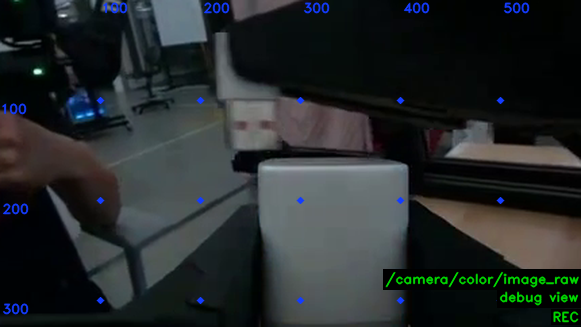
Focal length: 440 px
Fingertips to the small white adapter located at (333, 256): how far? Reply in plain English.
Roughly 23 mm.
